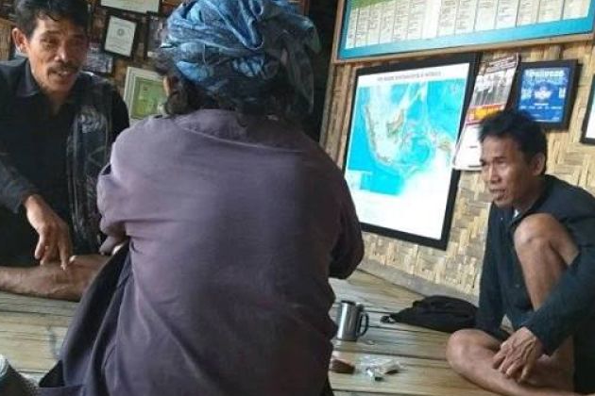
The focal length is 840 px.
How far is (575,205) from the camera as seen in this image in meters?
2.56

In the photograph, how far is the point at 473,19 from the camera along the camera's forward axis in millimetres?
4308

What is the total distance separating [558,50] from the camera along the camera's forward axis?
370 cm

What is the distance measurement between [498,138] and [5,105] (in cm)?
159

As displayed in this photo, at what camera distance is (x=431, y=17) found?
467 cm

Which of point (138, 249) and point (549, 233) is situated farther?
point (549, 233)

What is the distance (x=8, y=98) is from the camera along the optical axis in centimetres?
280

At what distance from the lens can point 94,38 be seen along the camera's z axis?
695cm

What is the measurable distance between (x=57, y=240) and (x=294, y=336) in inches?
44.5

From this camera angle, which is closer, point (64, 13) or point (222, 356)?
point (222, 356)

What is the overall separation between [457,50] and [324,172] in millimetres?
3068

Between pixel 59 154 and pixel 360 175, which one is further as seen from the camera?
pixel 360 175

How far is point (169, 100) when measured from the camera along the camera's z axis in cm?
161

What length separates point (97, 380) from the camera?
1524 mm

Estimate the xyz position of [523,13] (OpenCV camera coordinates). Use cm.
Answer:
(105, -85, 393)

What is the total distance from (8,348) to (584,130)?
7.87 ft

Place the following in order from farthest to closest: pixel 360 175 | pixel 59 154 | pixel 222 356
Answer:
pixel 360 175 → pixel 59 154 → pixel 222 356

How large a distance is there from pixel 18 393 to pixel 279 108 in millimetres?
710

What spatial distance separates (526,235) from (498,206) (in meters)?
0.25

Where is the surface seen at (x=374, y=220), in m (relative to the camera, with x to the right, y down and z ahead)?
(0.46, 0.13, 4.99)

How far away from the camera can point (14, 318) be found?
2.55 metres

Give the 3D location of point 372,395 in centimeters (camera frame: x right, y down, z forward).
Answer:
(21, 55, 231)

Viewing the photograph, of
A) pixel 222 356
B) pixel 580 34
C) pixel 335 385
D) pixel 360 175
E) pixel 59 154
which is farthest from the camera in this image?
pixel 360 175
